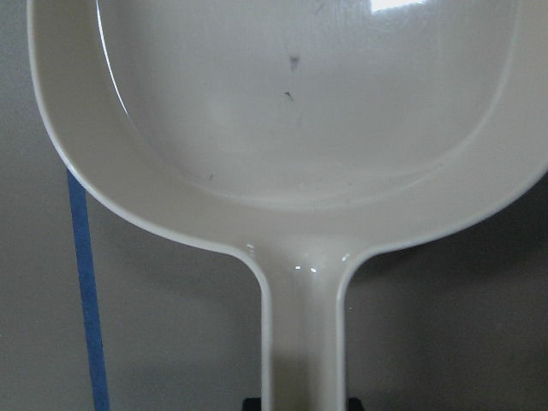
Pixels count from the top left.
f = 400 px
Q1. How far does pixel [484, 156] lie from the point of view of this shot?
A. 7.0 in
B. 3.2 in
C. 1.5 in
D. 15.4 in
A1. A

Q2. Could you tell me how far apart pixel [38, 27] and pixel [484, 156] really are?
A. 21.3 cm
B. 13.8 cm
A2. A

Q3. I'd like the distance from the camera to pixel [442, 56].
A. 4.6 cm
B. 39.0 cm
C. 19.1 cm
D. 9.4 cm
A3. C

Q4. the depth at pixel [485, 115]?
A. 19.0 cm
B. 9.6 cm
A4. A

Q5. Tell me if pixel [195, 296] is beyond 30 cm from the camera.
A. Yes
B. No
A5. B

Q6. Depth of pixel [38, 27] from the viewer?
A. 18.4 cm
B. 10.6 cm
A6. A

